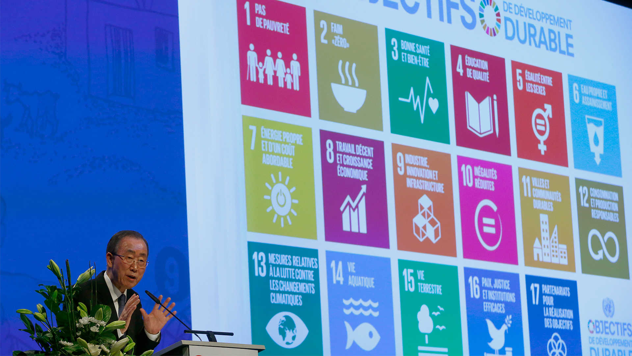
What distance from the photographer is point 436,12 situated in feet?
35.2

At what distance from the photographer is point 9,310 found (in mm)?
7105

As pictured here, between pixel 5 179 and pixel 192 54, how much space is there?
1468 millimetres

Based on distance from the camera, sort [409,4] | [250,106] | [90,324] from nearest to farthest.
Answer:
1. [90,324]
2. [250,106]
3. [409,4]

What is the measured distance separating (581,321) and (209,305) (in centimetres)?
371

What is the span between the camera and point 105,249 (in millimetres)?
7641

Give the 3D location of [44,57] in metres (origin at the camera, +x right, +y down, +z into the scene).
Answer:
(-1.17, -0.52, 7.63)

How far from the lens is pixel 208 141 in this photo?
8367mm

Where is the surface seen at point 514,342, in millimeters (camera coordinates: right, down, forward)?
(1160, 960, 10375)

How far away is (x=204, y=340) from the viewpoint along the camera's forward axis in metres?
8.34

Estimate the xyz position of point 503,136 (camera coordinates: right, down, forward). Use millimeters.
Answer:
(1152, -252, 10937)

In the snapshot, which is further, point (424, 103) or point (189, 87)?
point (424, 103)

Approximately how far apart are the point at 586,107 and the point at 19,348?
5.79 metres

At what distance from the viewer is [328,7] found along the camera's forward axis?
9.71 meters

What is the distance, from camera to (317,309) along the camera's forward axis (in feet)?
28.9

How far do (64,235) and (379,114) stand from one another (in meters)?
2.81

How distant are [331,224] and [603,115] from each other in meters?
3.57

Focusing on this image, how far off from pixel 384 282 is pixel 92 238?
2243mm

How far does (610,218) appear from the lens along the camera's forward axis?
1179cm

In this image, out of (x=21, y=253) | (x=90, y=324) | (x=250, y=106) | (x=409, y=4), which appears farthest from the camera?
(x=409, y=4)

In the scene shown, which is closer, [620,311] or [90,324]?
[90,324]

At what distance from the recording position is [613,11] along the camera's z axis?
505 inches
